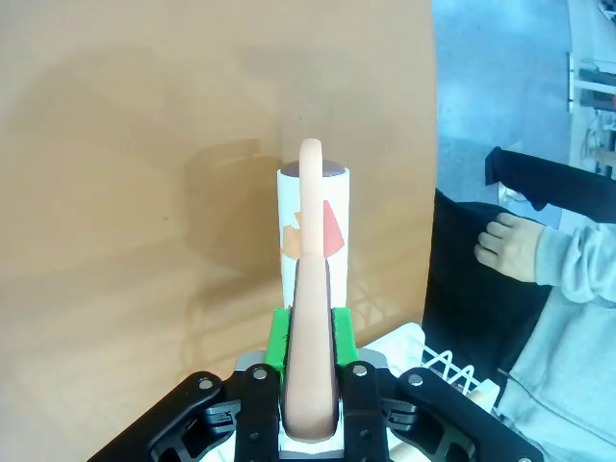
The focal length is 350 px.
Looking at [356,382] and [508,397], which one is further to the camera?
[508,397]

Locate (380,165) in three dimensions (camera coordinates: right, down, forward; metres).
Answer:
(0.063, -0.061, 0.290)

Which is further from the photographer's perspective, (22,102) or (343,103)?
(343,103)

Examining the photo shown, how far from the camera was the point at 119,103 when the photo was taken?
178 mm

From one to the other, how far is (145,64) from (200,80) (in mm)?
37

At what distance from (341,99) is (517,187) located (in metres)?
1.66

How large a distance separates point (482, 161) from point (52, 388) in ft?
5.94

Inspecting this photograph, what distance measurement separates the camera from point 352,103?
257 millimetres

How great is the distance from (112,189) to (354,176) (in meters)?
0.18

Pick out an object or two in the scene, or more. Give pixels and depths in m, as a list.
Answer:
- table [144, 144]: 0.195 m
- roller [313, 222]: 0.159 m

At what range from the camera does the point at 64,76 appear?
0.504ft

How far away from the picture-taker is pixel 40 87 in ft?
0.48

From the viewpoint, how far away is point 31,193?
0.542 feet

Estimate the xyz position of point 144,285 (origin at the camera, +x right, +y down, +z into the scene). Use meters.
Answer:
(-0.113, 0.034, 0.224)

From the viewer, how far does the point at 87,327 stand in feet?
0.69

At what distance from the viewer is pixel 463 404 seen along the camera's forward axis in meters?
0.09

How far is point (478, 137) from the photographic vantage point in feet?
4.90
